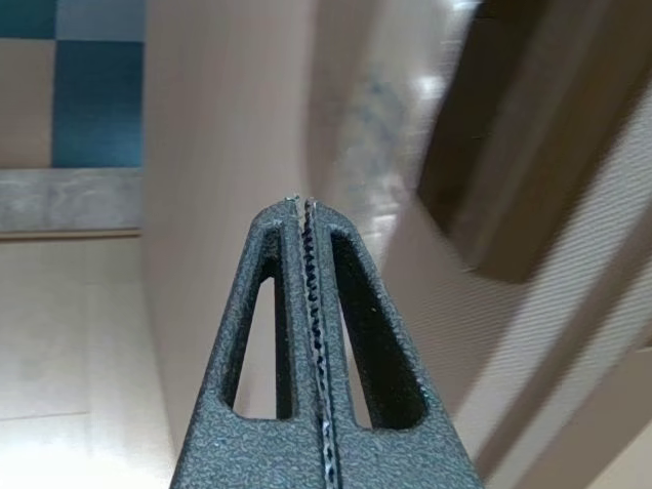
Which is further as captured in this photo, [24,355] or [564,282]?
[24,355]

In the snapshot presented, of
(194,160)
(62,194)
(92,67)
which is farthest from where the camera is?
(92,67)

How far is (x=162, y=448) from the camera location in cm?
106.1

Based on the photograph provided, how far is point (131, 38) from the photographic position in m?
2.02

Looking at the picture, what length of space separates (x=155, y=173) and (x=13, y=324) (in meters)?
0.43

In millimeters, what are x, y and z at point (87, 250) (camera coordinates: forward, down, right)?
(1342, 12, -504)

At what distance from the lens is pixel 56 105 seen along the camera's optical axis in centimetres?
168.3

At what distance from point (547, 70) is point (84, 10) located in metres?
2.23

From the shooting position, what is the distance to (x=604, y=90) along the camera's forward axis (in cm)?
16.6

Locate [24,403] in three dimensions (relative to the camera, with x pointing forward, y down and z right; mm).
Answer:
(1071, 273, -519)

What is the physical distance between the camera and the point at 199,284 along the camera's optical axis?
2.448 ft

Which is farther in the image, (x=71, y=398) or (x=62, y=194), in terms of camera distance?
(x=62, y=194)

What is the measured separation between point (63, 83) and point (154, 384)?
1.03m

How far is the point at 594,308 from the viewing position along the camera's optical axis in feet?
0.62

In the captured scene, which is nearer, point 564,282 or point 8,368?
point 564,282

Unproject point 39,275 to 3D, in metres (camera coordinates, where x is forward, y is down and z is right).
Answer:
(1.270, 0.061, -0.580)

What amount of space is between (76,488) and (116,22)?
157.1 centimetres

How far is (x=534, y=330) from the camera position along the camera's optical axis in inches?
8.20

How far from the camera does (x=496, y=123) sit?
0.626 feet

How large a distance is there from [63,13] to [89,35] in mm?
172

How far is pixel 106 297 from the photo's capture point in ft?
4.14

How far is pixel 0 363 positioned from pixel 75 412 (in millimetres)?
176

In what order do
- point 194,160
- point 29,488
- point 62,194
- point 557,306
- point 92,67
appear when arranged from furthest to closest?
point 92,67
point 62,194
point 29,488
point 194,160
point 557,306
